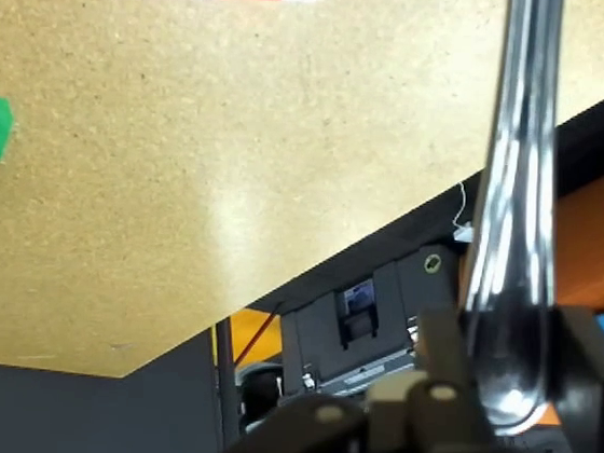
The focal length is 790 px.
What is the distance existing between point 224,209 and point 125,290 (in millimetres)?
156

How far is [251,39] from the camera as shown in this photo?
0.423 m

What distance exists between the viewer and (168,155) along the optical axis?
1.689 ft

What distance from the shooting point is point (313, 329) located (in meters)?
3.392

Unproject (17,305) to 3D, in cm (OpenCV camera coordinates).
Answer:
(-24.0, 6.8, 69.3)

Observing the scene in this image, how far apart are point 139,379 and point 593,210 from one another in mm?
1542

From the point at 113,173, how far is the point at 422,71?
20.9cm

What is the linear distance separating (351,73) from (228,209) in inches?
6.76

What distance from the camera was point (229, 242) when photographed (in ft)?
2.083

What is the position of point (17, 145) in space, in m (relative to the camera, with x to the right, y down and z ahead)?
(-0.167, -0.048, 0.487)

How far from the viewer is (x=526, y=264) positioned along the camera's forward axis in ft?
0.535

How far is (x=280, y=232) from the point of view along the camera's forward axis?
62.9 cm

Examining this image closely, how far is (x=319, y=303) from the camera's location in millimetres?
3396

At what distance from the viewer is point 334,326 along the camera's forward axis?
3.281 meters

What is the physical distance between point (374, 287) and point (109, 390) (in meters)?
2.311

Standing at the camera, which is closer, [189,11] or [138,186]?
[189,11]

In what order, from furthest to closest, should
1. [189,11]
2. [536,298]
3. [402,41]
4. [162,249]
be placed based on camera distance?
[162,249]
[402,41]
[189,11]
[536,298]

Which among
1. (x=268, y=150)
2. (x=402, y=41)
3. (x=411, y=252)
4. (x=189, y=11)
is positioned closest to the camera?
(x=189, y=11)

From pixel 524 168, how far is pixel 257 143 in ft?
1.185

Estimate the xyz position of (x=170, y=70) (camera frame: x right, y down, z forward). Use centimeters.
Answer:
(-7.0, -8.4, 44.0)

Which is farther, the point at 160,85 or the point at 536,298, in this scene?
the point at 160,85

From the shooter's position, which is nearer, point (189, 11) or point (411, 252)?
point (189, 11)

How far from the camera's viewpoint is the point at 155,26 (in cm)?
40.8
